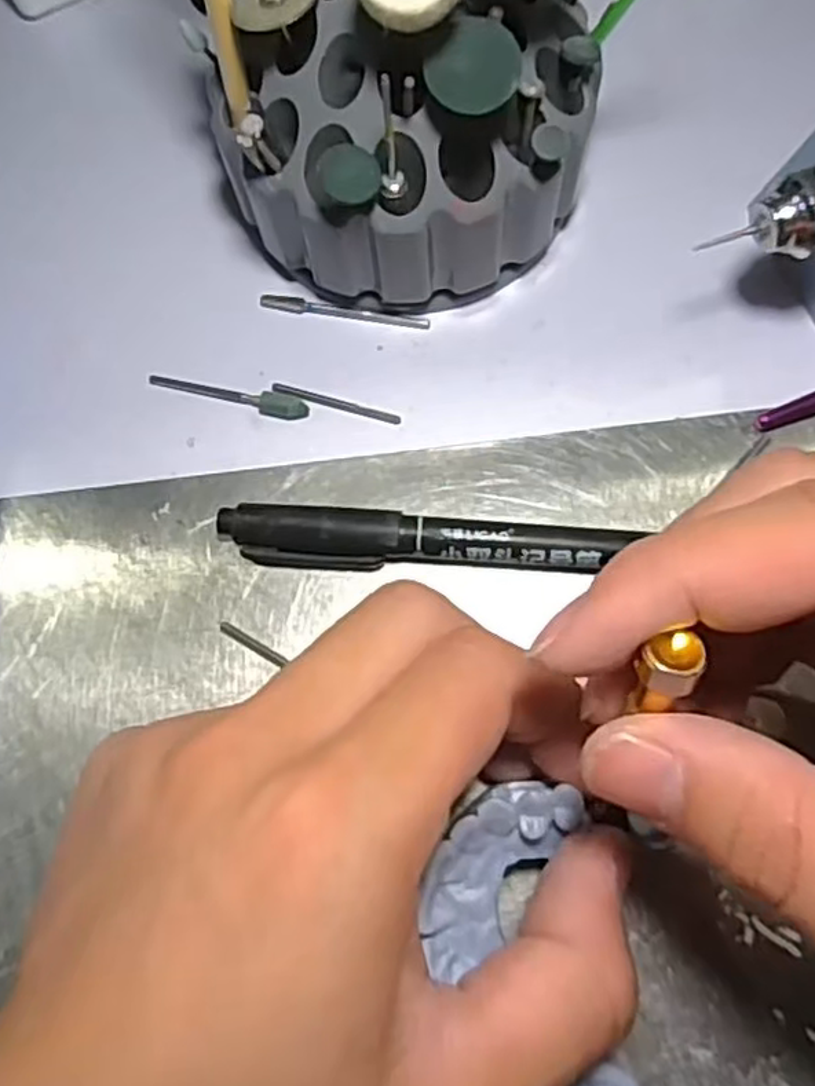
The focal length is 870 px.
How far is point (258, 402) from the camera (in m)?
0.238
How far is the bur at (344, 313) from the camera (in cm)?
25.0
